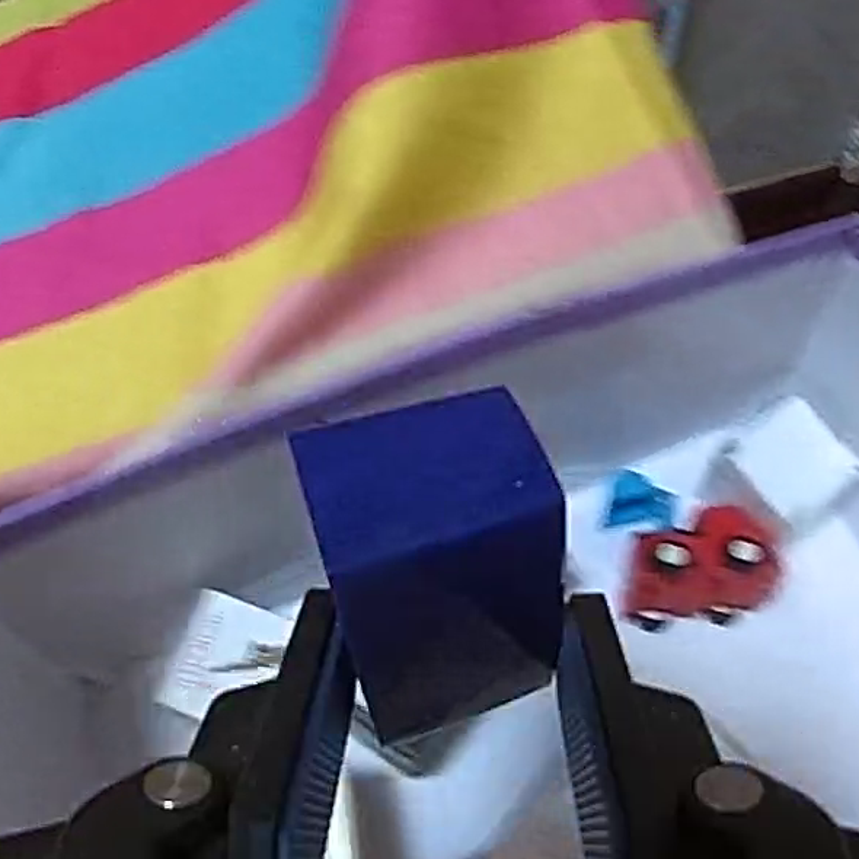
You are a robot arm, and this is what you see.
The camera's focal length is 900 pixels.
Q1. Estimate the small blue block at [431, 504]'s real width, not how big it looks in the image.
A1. 0.026 m

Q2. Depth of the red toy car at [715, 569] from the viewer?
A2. 0.278 m

